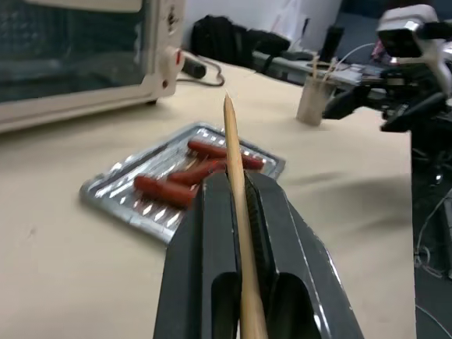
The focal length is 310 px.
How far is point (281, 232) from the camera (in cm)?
6.8
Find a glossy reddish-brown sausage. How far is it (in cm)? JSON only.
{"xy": [192, 176], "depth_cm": 30.1}
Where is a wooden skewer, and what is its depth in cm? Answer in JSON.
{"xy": [253, 323], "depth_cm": 6.2}
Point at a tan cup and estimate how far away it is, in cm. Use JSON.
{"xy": [317, 90], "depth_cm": 54.1}
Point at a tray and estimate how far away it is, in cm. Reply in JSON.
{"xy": [109, 192], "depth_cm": 27.6}
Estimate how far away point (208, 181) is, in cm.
8.4
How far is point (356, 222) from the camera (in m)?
0.32
